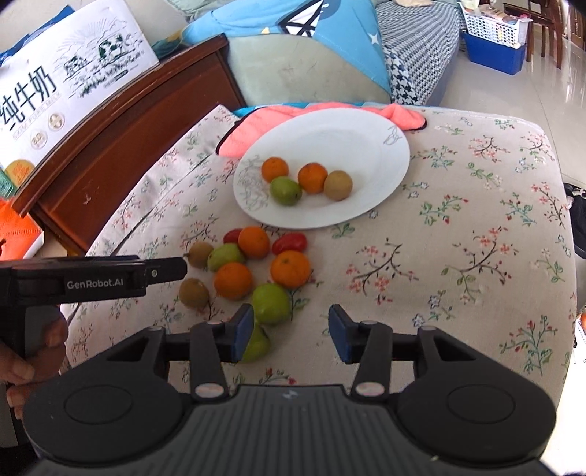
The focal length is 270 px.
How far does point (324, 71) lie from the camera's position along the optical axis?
39.6 cm

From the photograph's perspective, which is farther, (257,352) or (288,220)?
(288,220)

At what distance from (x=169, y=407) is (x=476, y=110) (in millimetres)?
1269

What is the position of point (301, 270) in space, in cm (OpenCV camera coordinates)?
(0.9, 1.8, 20.7)

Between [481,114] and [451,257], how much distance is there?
26.7 centimetres

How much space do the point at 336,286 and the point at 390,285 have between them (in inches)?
1.69

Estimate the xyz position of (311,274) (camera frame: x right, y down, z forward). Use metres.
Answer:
(0.019, 0.023, 0.223)

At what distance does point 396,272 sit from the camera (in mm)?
200

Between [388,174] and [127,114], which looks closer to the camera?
[388,174]

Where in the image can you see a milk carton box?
[69,73]

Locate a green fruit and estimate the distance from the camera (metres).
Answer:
[270, 302], 0.194 metres

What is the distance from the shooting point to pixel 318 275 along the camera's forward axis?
22.1 centimetres

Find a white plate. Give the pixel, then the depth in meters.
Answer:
(351, 139), 0.307 meters

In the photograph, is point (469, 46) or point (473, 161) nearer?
point (473, 161)

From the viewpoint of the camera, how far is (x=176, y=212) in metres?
0.349

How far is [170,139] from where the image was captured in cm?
42.9

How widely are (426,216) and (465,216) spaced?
0.039 metres

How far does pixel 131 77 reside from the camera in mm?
361

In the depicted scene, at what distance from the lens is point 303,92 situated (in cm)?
45.9

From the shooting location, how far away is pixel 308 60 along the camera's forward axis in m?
0.392
